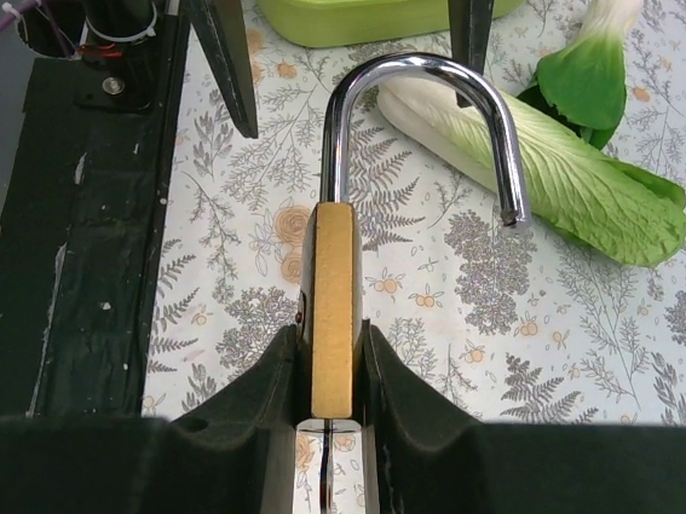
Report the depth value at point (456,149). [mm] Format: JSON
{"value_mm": 431}
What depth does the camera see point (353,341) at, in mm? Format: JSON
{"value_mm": 103}
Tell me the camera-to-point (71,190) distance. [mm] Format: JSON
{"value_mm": 408}
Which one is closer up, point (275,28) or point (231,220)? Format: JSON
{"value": "point (231,220)"}
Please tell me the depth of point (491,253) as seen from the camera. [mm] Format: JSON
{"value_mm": 444}
